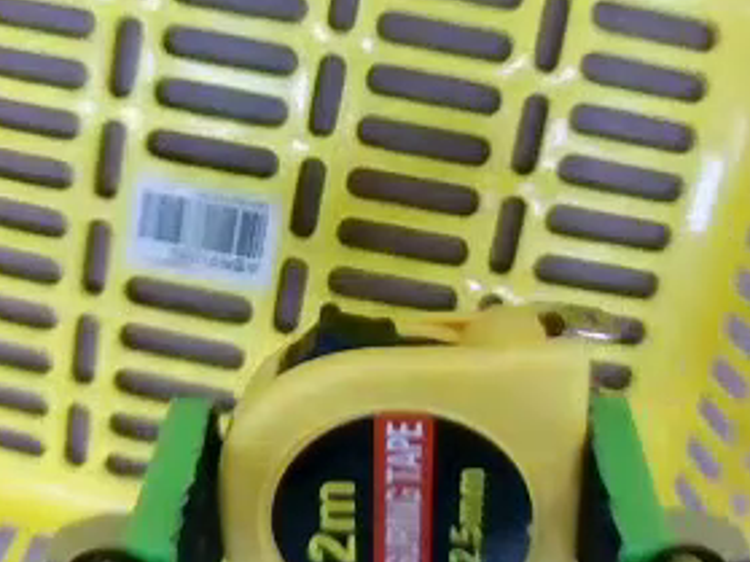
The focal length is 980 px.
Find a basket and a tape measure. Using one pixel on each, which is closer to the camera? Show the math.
Basket: at (9, 92), depth ≈ 24.8 cm
Tape measure: at (393, 471), depth ≈ 12.5 cm
Depths: 12.5 < 24.8
Answer: tape measure
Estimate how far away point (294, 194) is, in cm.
25.3
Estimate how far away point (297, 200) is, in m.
0.26
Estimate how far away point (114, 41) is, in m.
0.25
